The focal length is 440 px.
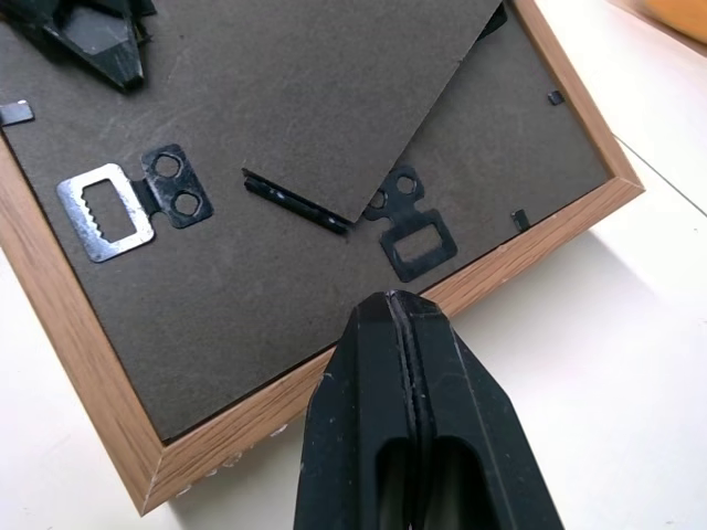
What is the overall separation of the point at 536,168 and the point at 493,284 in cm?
4.5

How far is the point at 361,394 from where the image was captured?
0.210 feet

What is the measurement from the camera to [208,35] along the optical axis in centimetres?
11.8

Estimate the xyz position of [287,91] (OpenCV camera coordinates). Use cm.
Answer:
(-1.7, -4.8, 12.0)

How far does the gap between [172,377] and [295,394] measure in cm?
2.8

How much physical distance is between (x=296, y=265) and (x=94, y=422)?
0.057m

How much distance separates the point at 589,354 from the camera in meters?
0.175

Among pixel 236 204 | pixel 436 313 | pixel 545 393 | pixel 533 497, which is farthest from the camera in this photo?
pixel 545 393

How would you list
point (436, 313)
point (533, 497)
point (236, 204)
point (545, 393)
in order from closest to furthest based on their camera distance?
point (533, 497)
point (436, 313)
point (236, 204)
point (545, 393)

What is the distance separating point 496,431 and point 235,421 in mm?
62

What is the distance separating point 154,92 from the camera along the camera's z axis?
0.112 metres

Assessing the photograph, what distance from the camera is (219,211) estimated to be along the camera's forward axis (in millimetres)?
110

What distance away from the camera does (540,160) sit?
14.9 cm

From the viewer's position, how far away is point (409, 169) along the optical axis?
0.428 feet

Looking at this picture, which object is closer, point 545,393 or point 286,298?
point 286,298

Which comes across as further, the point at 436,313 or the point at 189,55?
the point at 189,55

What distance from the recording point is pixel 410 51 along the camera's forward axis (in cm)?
13.4

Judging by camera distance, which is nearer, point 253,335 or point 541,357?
point 253,335

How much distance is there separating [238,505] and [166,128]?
10.9 cm

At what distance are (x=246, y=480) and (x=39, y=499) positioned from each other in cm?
5.8

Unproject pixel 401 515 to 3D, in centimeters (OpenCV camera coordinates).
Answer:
(0.7, 3.5, 6.0)

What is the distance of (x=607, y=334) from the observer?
18.2cm

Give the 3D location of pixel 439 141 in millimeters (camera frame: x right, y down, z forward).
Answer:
(28, -39, 137)
